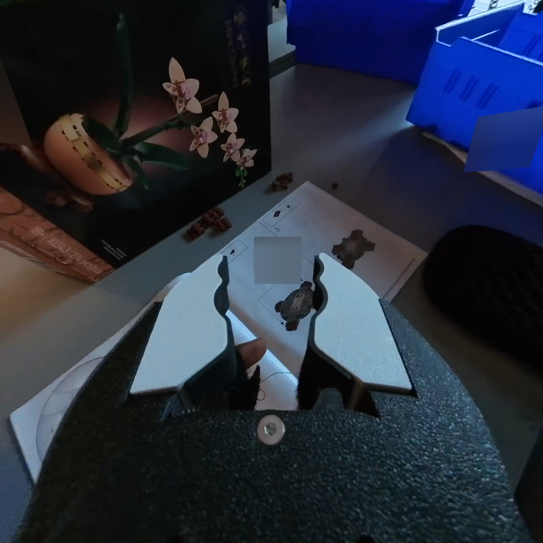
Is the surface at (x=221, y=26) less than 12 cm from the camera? No.
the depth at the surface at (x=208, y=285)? 10 cm.
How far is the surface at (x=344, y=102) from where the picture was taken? 40 cm.
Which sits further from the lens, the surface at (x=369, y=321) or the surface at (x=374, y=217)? The surface at (x=374, y=217).
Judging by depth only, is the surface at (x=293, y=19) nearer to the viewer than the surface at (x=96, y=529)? No.
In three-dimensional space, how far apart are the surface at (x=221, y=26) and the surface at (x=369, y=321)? 23 cm.
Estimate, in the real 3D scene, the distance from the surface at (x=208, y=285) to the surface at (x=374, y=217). 25 cm.
